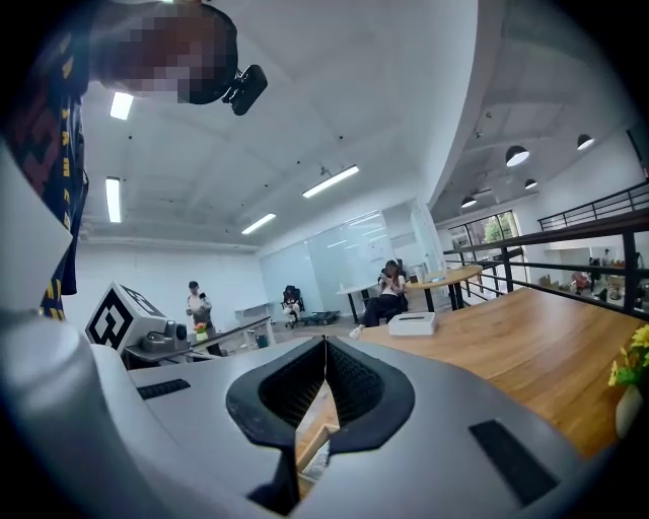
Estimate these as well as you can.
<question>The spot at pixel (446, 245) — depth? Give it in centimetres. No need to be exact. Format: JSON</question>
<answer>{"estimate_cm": 475}</answer>
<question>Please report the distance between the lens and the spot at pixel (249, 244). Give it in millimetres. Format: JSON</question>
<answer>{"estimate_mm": 4765}</answer>
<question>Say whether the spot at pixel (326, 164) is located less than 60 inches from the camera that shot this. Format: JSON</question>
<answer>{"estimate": false}</answer>
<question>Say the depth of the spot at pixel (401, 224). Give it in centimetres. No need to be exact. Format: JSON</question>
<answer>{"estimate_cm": 342}</answer>
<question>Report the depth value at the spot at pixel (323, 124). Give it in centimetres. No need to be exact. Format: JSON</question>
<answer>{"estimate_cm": 220}</answer>
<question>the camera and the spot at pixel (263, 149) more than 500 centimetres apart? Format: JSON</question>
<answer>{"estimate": false}</answer>
